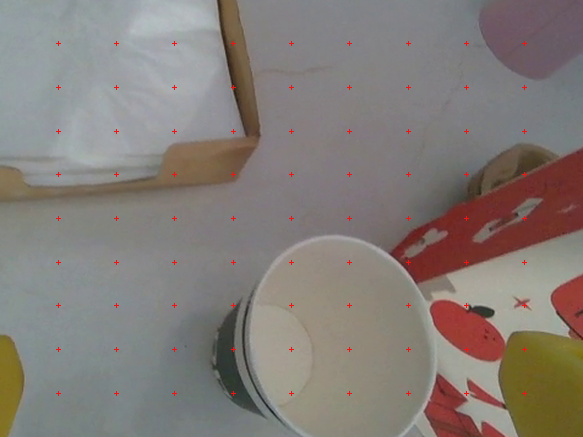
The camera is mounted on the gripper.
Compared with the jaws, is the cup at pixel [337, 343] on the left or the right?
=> Right
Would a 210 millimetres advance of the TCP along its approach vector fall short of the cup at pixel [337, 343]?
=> No
